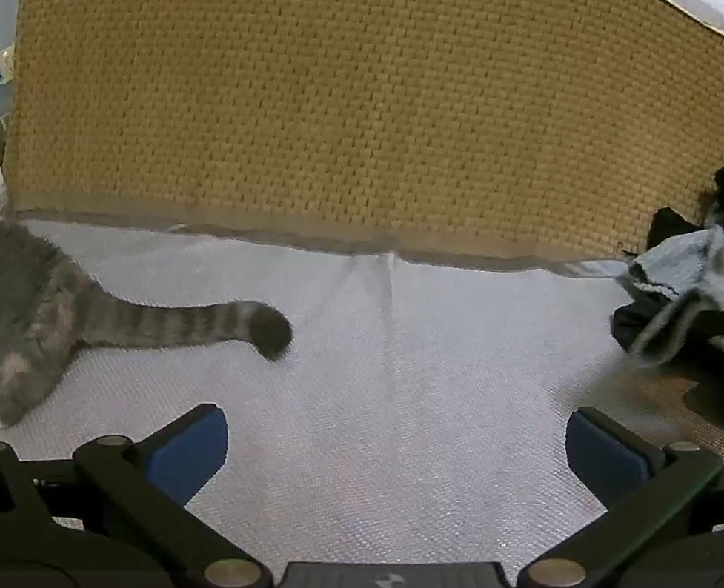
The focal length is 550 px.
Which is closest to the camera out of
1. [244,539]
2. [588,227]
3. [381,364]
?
[244,539]

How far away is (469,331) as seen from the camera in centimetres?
60.2

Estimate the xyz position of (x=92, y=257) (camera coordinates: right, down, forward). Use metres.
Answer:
(-0.348, -0.045, 0.658)

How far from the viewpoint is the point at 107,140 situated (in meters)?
0.703

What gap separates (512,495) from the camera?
432 millimetres

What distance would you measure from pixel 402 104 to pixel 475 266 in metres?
0.227

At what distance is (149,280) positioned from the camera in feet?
2.075

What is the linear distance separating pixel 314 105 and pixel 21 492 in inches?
26.03

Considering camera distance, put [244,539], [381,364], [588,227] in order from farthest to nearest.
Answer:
1. [588,227]
2. [381,364]
3. [244,539]

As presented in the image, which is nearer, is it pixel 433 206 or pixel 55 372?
pixel 55 372

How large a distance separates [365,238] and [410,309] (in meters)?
0.158

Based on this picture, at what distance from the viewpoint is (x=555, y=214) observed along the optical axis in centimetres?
72.0

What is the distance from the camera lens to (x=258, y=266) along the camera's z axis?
2.195 feet

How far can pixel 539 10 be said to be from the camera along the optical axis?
607 mm

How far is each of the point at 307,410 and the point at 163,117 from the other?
1.476ft

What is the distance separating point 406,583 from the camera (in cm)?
6.3

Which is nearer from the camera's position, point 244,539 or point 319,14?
point 244,539

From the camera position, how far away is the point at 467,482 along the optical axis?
0.442 metres

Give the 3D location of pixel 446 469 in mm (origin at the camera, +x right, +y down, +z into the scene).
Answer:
(70, 149, 453)

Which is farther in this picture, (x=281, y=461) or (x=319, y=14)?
(x=319, y=14)

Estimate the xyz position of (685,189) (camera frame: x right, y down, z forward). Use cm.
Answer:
(45.9, -14.8, 69.0)

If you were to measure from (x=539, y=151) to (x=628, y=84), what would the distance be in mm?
156

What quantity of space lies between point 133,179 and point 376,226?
348 mm
